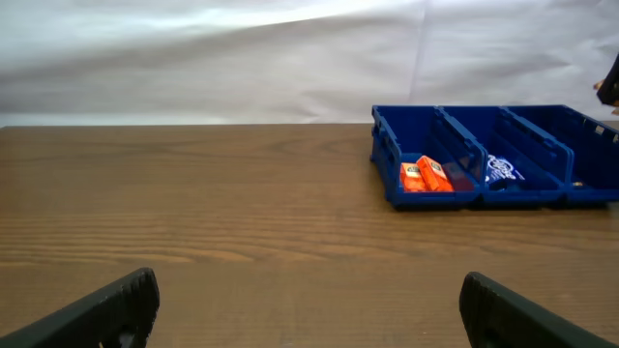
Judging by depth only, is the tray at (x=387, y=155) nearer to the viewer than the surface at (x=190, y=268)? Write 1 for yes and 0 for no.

0

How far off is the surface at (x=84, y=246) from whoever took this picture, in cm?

33.4 cm or so.

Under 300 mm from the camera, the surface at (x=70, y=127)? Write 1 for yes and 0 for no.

0

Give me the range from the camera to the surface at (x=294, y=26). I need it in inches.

Roughly 20.3 in from the viewpoint.

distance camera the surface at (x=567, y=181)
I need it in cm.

About 35.8 cm.

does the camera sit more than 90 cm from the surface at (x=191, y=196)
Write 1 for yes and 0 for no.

0

